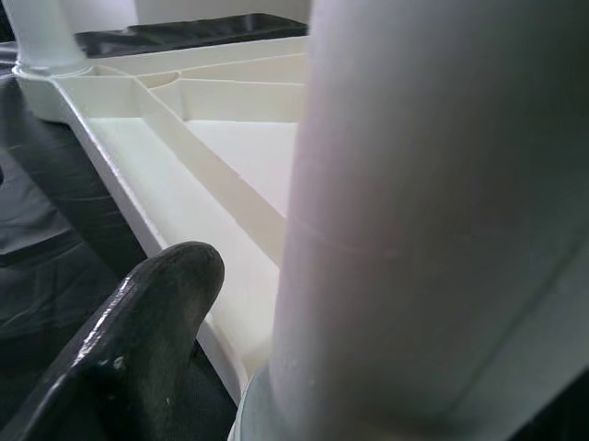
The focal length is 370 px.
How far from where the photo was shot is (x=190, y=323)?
0.265 feet

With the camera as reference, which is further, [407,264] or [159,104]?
[159,104]

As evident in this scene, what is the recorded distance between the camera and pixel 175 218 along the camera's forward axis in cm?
19.0

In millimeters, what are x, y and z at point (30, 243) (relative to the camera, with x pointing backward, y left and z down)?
(-176, 126, 12)

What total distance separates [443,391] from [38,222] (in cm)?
20.2

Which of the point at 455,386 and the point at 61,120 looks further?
the point at 61,120

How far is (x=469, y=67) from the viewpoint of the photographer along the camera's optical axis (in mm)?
76

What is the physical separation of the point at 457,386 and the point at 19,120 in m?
0.330

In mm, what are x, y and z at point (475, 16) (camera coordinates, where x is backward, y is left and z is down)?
(-76, -37, -42)

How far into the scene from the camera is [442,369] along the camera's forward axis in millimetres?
61

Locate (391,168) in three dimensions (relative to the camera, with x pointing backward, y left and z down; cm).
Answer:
(-9.3, -2.4, -1.2)

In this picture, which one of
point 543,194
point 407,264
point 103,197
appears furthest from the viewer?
point 103,197

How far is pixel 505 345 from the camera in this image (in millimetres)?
57

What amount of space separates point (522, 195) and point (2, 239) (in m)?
0.214

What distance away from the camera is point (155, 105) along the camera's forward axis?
0.255m

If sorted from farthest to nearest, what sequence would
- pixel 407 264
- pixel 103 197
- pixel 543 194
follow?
pixel 103 197 > pixel 407 264 > pixel 543 194

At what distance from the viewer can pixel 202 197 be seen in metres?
0.204

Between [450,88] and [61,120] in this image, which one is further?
[61,120]

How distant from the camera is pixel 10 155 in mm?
236

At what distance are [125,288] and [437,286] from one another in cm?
5.8

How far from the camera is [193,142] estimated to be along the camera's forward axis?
0.219 m

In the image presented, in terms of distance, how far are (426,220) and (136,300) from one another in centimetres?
5.6

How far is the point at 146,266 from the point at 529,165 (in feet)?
0.238
